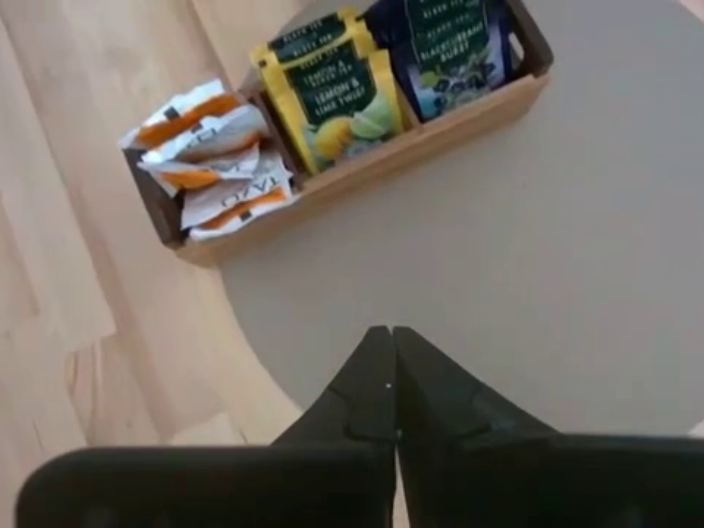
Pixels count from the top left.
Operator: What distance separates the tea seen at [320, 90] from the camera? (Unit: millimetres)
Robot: 269 millimetres
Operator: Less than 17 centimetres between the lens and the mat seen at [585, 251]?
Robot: No
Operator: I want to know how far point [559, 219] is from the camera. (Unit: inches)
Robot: 12.4 inches
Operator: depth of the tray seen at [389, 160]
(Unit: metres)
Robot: 0.287 metres
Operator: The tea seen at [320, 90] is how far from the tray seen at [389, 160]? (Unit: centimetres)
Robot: 5.7 centimetres
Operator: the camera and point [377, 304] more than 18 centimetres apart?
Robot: Yes
